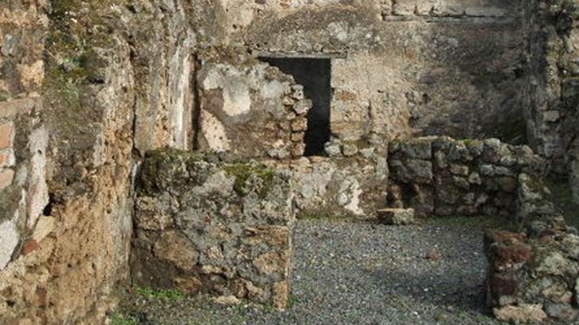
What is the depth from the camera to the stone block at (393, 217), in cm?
753.9
